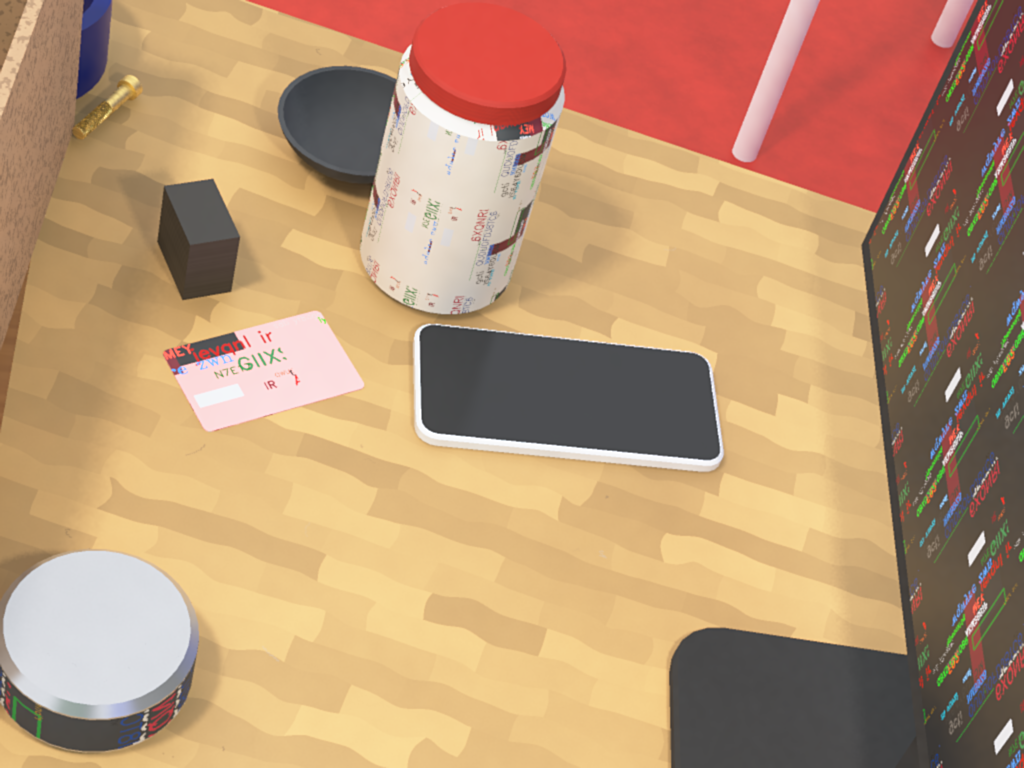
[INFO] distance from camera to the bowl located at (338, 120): 1168mm.
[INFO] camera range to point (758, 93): 2325mm.
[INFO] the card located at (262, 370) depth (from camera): 1044mm.
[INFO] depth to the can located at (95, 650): 882mm.
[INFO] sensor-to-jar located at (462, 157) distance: 1006mm.
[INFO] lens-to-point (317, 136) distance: 1156mm.
